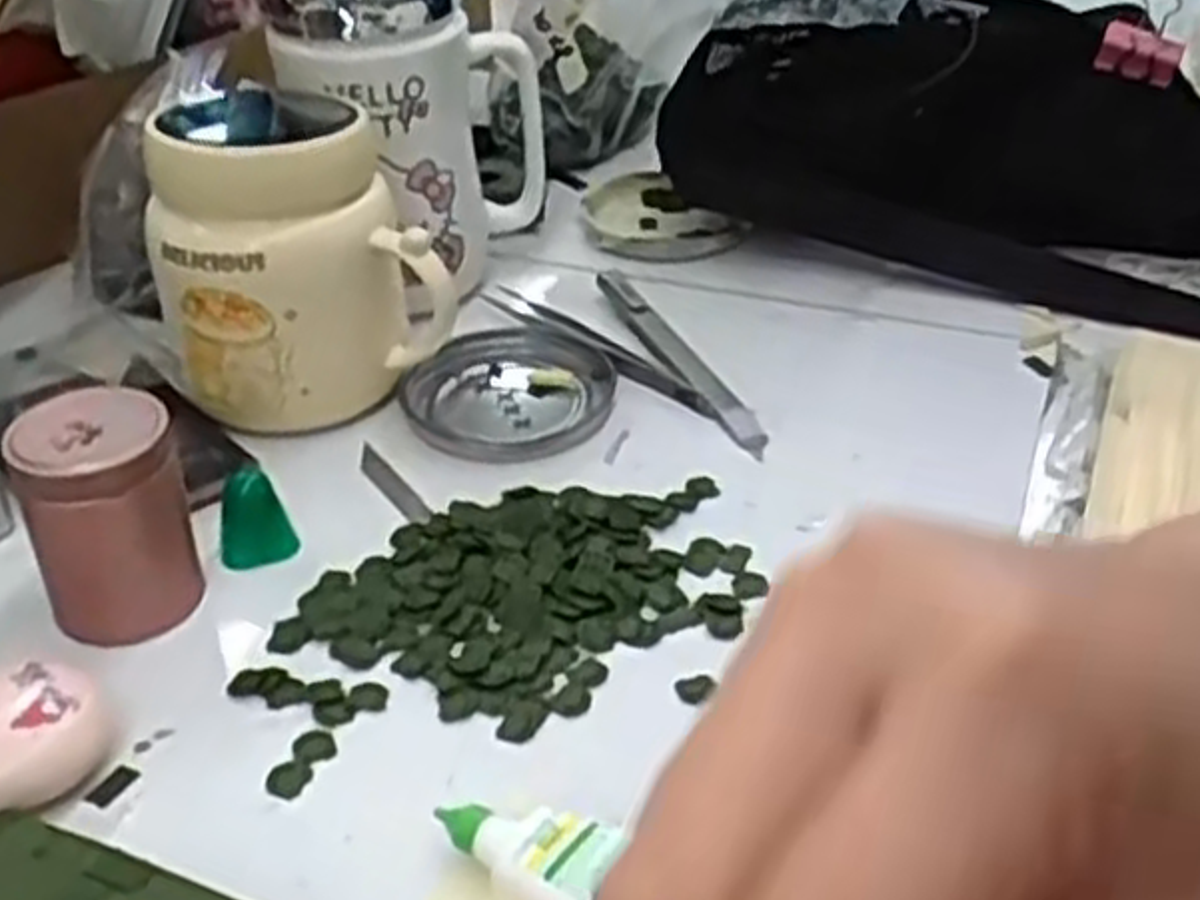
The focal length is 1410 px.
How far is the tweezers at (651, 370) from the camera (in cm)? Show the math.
Opposite edges: (498, 285), (767, 443)
Actual size across the view ≈ 12.3 cm
Size in the image = √((767 - 498)² + (443 - 285)²) = 312 px
Distance from the camera = focal length · actual size / size in the image = 1410 · 12.3 / 312 = 55.6 cm
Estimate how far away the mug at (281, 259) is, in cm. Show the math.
Opposite edges: (301, 96), (301, 434)
Actual size across the view ≈ 12.4 cm
Size in the image = 434 - 96 = 338 px
Distance from the camera = focal length · actual size / size in the image = 1410 · 12.4 / 338 = 51.7 cm
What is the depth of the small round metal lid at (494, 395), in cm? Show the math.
Opposite edges: (399, 403), (617, 379)
Actual size across the view ≈ 8.3 cm
Size in the image = √((617 - 399)² + (403 - 379)²) = 219 px
Distance from the camera = focal length · actual size / size in the image = 1410 · 8.3 / 219 = 53.4 cm
